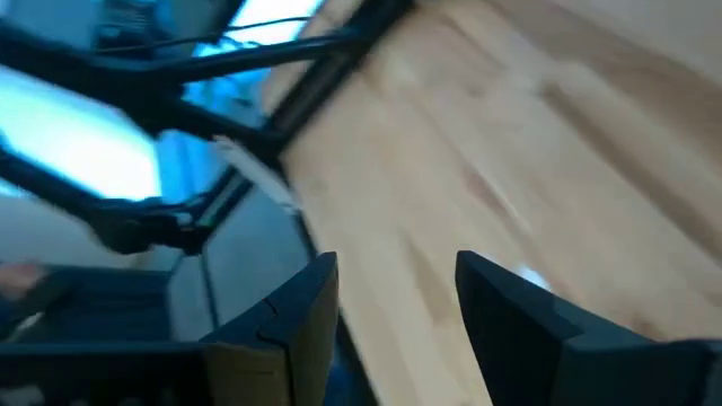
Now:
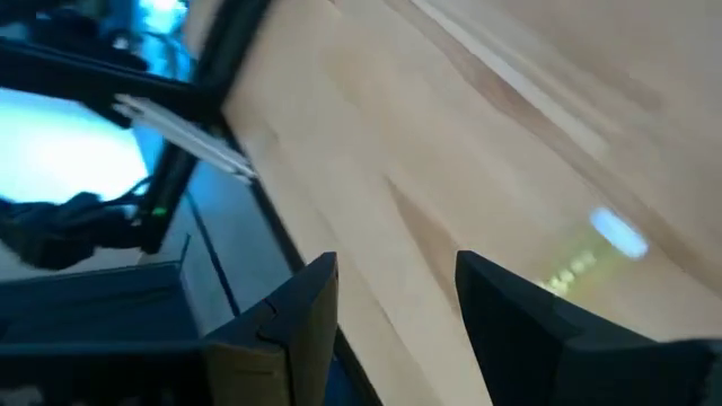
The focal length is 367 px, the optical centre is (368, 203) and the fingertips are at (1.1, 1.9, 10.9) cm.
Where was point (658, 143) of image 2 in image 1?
[558, 231]
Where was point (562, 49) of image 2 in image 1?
[514, 166]
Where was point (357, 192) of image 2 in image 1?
[379, 235]
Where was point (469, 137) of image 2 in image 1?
[458, 208]
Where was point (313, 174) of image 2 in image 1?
[348, 216]
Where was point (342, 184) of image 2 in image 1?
[369, 227]
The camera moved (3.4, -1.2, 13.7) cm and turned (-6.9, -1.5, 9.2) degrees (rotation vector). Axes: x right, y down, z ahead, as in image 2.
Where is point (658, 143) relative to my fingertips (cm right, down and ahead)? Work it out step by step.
In image 1: (558, 231)
Lens distortion: small
Corrected for the turn = (558, 231) rotated by (6.9, 1.5, -9.2) degrees = (569, 155)
Parallax in x = 569 - 658 = -89 px
Pixels from centre = 569 - 368 = 201 px
Depth = (focal length * move right - pixels from centre * move ahead) / parallax = (367 * 3.4 - 201 * 13.7) / (-89) = (1247.8 - 2753.7) / (-89) = -1505.9 / (-89) = 16.9 cm
Right of the camera: about 13.6 cm
Down from the camera: about -2.8 cm
From the fingertips = (right, down, depth) - fingertips = (13.6, -2.8, 16.9) - (1.1, 1.9, 10.9) = (12.5, -4.7, 6.0) cm
Between the fingers? no
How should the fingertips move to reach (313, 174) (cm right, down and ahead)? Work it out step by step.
In image 1: (348, 216)
Lens distortion: small
Corrected for the turn = (348, 216) rotated by (6.9, 1.5, -9.2) degrees = (356, 174)
Parallax in x = 356 - 313 = 43 px
Pixels from centre = 356 - 368 = -12 px
Depth = (focal length * move right - pixels from centre * move ahead) / parallax = (367 * 3.4 - (-12) * 13.7) / 43 = (1247.8 - (-164.4)) / 43 = 1412.2 / 43 = 32.8 cm
Right of the camera = (x - centre x) * depth / focal length = (313 - 368) * 32.8 / 367 = -4.9 cm
Down from the camera = (y - centre y) * depth / focal length = (174 - 203) * 32.8 / 367 = -2.6 cm
From the fingertips = (right, down, depth) - fingertips = (-4.9, -2.6, 32.8) - (1.1, 1.9, 10.9) = (-6.0, -4.5, 21.9) cm
Between the fingers? no
